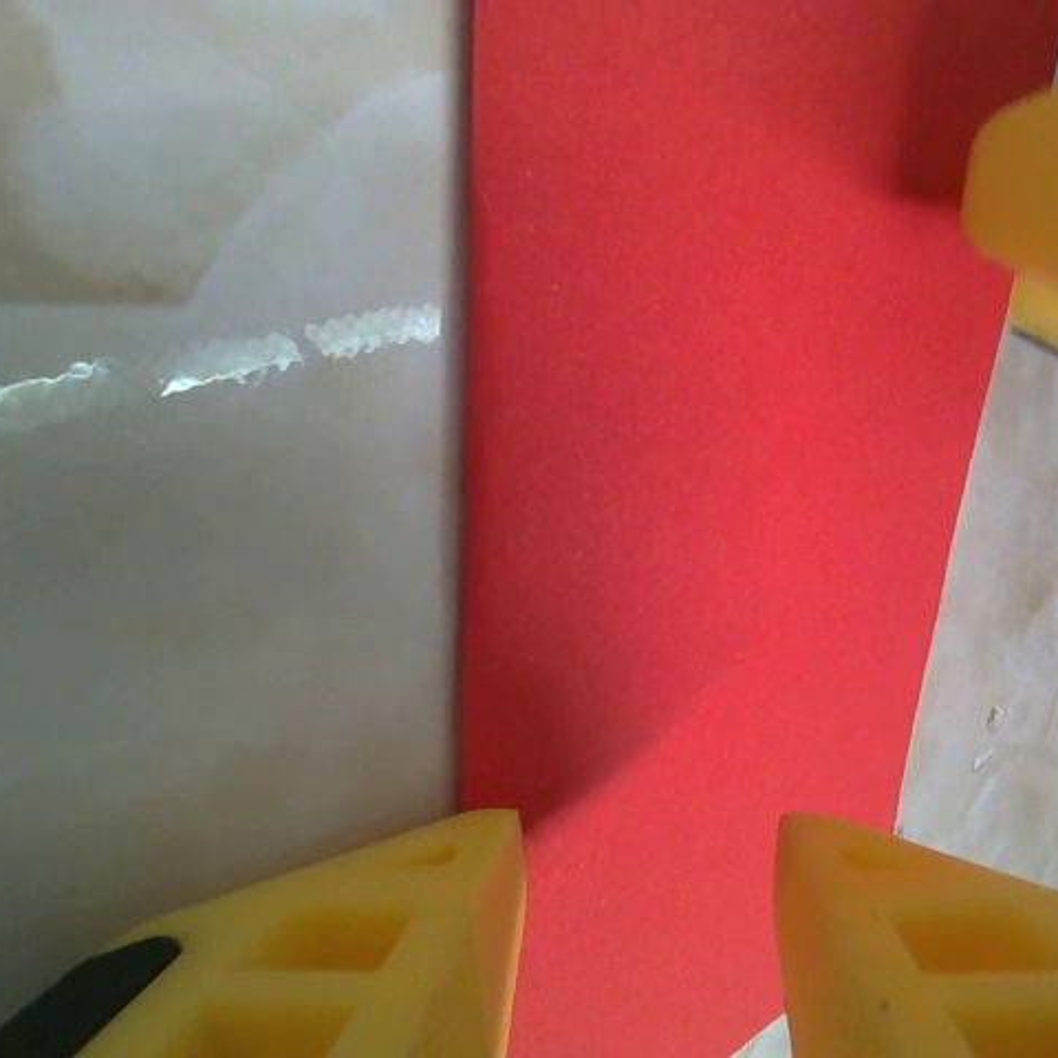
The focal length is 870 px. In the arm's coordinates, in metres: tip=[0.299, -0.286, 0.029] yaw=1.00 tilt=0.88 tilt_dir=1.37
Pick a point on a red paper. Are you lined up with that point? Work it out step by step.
Red paper: at (737, 314)
Where the gripper would land, going straight down: (572, 816)
Offset right in the picture ≈ 0.024 m
Offset up in the picture ≈ 0.058 m
Picture right, in the arm's axes = (cos(yaw), sin(yaw)) = (cos(1.00), sin(1.00)) = (0.540, 0.841)
Picture up, in the arm's axes = (-sin(yaw), cos(yaw)) = (-0.841, 0.540)
Move = offset right · picture right + offset up · picture up = 0.024 · (0.540, 0.841) + 0.058 · (-0.841, 0.540) = (-0.036, 0.052) m
Goal = tip + move = (0.299, -0.286) + (-0.036, 0.052) = (0.263, -0.234) m
Distance to move = √((-0.036)² + 0.052²) = 0.063 m
Lined up (within 0.02 m)? 0.063 ≥ 0.02, so no
